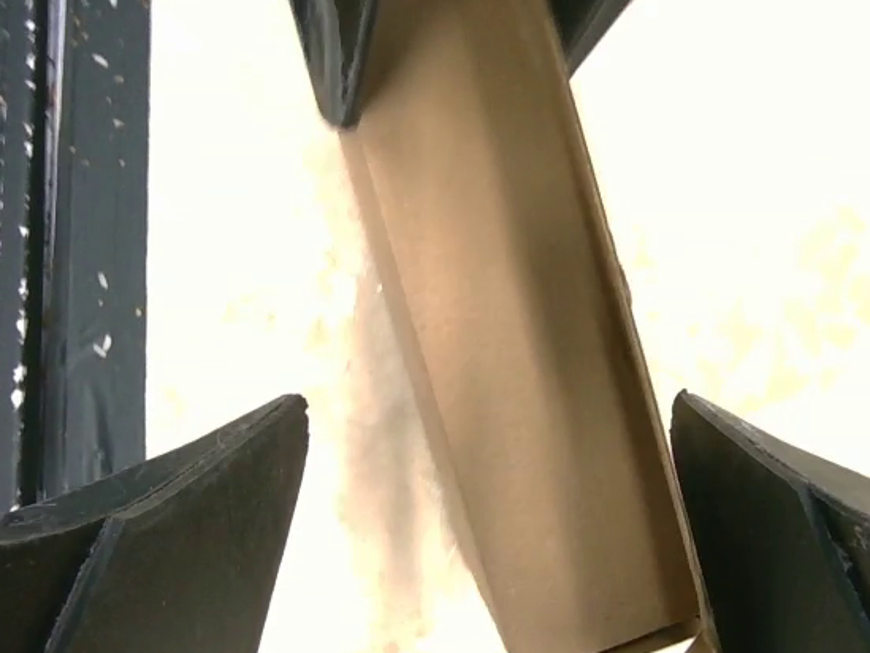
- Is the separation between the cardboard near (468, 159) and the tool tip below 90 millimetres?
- yes
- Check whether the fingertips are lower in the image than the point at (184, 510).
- no
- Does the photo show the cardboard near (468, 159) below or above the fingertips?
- above
